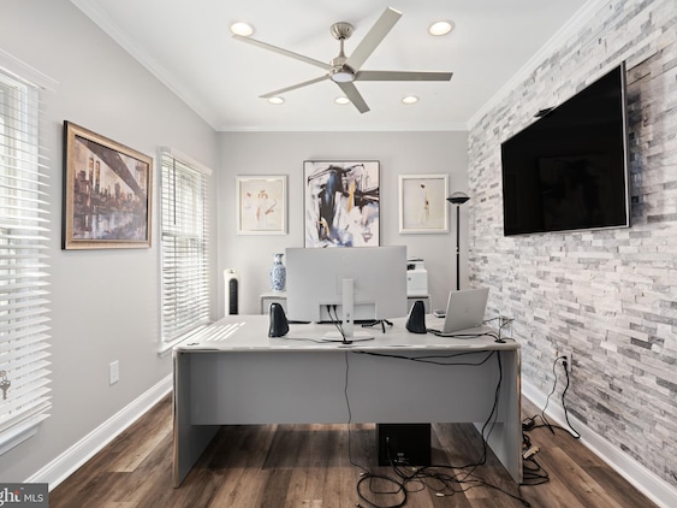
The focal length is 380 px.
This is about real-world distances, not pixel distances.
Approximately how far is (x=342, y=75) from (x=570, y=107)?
135 cm

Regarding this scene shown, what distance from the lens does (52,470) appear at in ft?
6.33

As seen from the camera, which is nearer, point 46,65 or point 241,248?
point 46,65

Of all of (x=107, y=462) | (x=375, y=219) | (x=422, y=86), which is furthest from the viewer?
(x=375, y=219)

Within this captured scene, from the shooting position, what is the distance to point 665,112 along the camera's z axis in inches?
65.1

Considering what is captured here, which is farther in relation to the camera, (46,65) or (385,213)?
(385,213)

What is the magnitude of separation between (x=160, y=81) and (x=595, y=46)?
3.02m

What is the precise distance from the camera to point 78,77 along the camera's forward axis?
2146mm

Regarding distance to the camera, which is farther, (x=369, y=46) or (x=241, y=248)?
(x=241, y=248)

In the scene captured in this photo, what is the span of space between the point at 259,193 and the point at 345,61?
239cm

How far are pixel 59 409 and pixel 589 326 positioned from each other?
2.96m

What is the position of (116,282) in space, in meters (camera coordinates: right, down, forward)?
(-1.44, 0.18, 2.49)

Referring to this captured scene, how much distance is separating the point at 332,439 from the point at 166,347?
1.60 meters

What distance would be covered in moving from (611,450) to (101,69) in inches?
144

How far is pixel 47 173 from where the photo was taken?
1.93m

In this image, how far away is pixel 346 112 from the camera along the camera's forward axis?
3.84m

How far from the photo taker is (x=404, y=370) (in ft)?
6.69

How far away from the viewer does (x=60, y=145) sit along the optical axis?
79.7 inches

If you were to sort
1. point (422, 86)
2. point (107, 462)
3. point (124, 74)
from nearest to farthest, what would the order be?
point (107, 462), point (124, 74), point (422, 86)

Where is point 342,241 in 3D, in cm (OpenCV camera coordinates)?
(4, -14, 423)

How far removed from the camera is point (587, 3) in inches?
83.5

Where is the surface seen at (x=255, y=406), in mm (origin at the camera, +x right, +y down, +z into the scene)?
(-449, 828, 2069)

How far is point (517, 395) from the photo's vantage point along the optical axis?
1.88m
